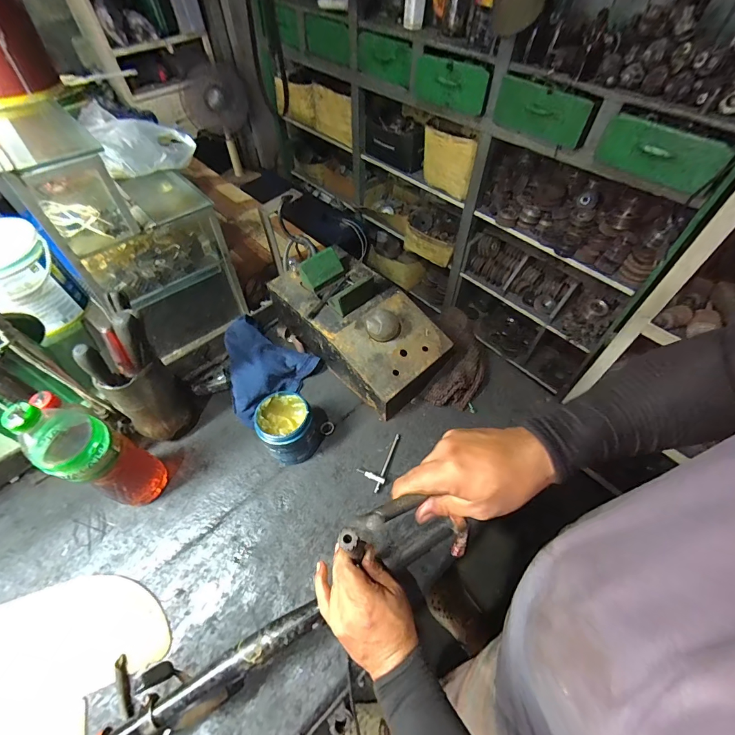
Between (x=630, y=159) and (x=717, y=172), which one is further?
(x=630, y=159)

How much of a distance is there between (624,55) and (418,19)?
0.673 m

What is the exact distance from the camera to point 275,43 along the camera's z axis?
1.603 metres

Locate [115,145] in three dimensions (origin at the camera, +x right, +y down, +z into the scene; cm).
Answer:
(-43.2, -38.1, 62.8)

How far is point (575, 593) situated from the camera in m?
0.327

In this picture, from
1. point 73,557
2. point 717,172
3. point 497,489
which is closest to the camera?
point 497,489

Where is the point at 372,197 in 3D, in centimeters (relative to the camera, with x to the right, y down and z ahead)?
(2.9, -89.0, 191.5)

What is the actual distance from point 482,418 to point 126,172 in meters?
0.785

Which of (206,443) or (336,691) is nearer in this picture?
(336,691)

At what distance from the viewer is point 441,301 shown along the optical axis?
6.070ft

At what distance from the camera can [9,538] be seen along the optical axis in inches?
22.71

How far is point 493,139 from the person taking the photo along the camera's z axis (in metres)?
1.143

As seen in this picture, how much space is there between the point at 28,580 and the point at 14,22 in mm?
814

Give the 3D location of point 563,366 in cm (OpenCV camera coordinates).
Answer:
(81.5, -0.3, 151.7)

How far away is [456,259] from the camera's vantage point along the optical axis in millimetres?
1512

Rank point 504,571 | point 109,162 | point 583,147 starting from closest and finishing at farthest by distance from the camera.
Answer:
1. point 109,162
2. point 583,147
3. point 504,571

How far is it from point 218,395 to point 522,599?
60.3cm

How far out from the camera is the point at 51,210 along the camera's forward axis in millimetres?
544

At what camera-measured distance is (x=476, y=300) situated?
1767 mm

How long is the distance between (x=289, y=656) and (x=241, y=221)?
101.6cm

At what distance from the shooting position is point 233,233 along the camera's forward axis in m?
0.997

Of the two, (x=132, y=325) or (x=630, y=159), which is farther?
(x=630, y=159)

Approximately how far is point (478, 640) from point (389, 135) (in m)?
1.784
